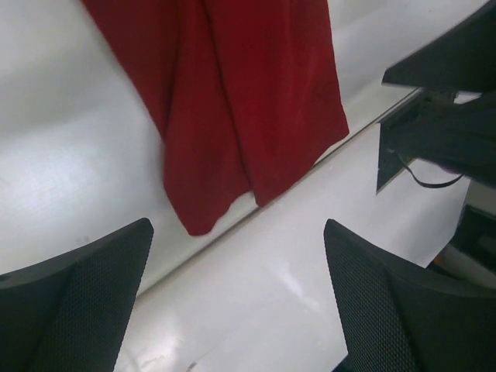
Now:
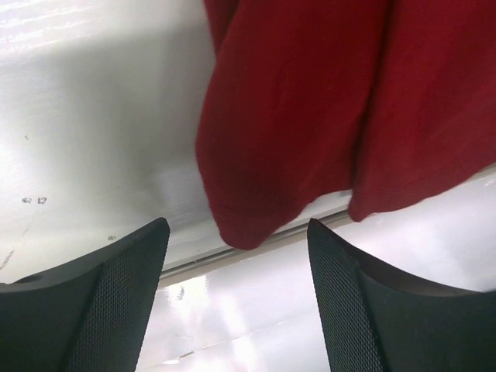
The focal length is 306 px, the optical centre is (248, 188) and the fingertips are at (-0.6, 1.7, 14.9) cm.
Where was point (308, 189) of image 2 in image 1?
[227, 193]
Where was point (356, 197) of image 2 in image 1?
[256, 193]
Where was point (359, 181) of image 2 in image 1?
[252, 183]
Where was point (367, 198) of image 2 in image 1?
[261, 191]
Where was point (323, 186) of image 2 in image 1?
[235, 191]
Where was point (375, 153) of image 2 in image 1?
[252, 165]
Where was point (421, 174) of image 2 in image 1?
[282, 170]
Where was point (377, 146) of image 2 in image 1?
[251, 161]
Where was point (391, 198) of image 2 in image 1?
[275, 188]
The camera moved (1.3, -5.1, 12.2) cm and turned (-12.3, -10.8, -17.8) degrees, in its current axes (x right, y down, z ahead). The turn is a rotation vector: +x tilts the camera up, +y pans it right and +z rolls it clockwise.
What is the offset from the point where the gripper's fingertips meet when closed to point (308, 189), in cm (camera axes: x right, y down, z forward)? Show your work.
Match in image 1: (227, 193)
Lens distortion: small
Without the rotation = (227, 193) rotated by (12.3, 10.8, 17.8) degrees = (294, 129)
Shift in y = 129 - 189 = -60 px
Pixels from centre = 129 - 188 = -59 px
Depth = (focal length × move down - pixels from centre × move ahead) / shift = (306 × (-5.1) - (-59) × 12.2) / (-60) = (-1560.6 - (-719.8)) / (-60) = -840.8 / (-60) = 14.0 cm
Right of the camera = (x - centre x) × depth / focal length = (308 - 248) × 14.0 / 306 = 2.7 cm
Down from the camera = (y - centre y) × depth / focal length = (189 - 188) × 14.0 / 306 = 0.0 cm
Offset = (right, down, depth) - fingertips = (2.7, 0.0, 14.0) - (-0.6, 1.7, 14.9) = (3.3, -1.7, -0.9) cm
Between the fingers? maybe
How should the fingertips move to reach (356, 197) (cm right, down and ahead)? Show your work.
Match in image 1: (256, 193)
Lens distortion: small
Without the rotation = (256, 193) rotated by (12.3, 10.8, 17.8) degrees = (323, 138)
Shift in y = 138 - 197 = -59 px
Pixels from centre = 138 - 188 = -50 px
Depth = (focal length × move down - pixels from centre × move ahead) / shift = (306 × (-5.1) - (-50) × 12.2) / (-59) = (-1560.6 - (-610)) / (-59) = -950.6 / (-59) = 16.1 cm
Right of the camera = (x - centre x) × depth / focal length = (356 - 248) × 16.1 / 306 = 5.7 cm
Down from the camera = (y - centre y) × depth / focal length = (197 - 188) × 16.1 / 306 = 0.5 cm
Offset = (right, down, depth) - fingertips = (5.7, 0.5, 16.1) - (-0.6, 1.7, 14.9) = (6.3, -1.2, 1.2) cm
Between the fingers? no
